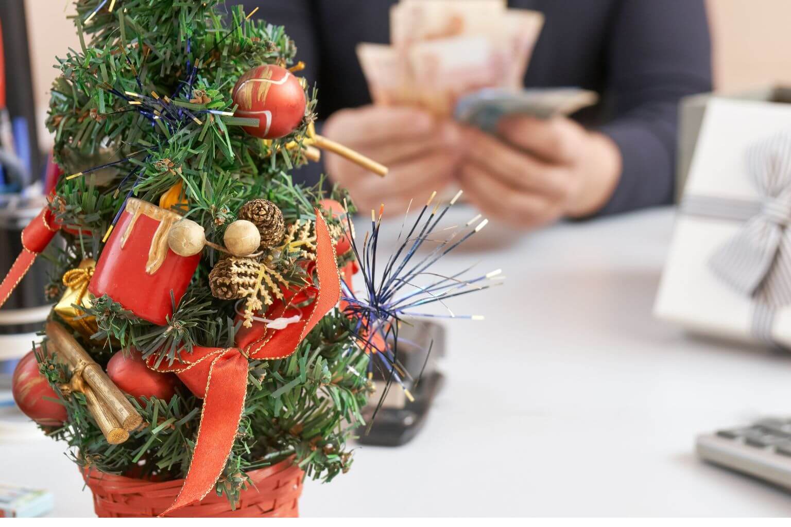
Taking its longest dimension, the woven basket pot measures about 0.076 m.
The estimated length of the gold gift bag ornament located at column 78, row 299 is 0.027 m.
